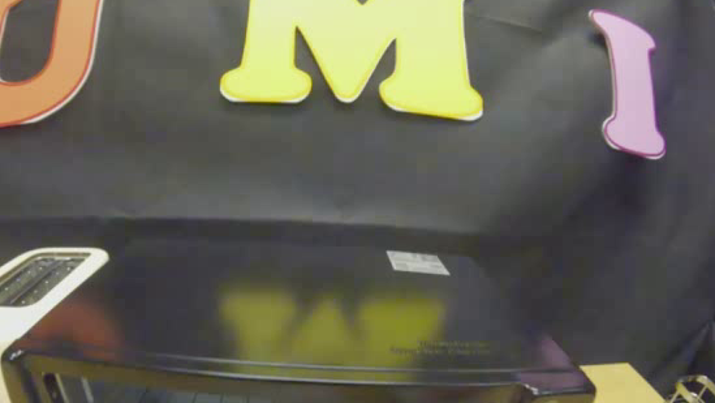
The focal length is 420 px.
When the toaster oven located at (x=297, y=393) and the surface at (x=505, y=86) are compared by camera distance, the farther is the surface at (x=505, y=86).
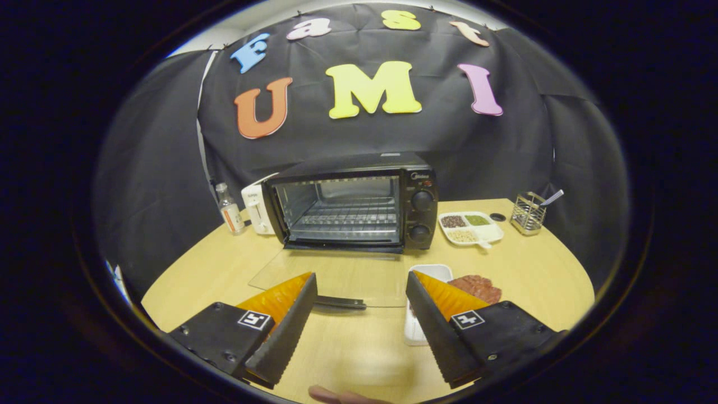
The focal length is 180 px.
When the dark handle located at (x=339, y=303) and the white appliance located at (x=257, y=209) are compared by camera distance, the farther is the white appliance.
